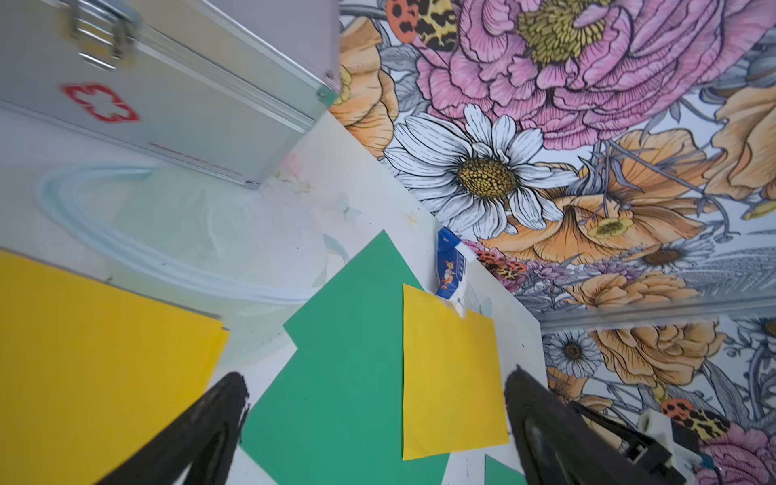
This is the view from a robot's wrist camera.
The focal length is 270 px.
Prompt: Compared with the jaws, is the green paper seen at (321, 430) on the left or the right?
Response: left

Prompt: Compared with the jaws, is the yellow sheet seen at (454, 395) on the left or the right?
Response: right

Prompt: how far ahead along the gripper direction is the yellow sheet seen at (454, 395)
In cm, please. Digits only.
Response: 21.6

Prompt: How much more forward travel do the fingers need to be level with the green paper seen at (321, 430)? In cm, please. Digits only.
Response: 9.9

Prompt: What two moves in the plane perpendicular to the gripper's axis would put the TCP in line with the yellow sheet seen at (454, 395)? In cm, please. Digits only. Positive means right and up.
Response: (11.8, -32.0)

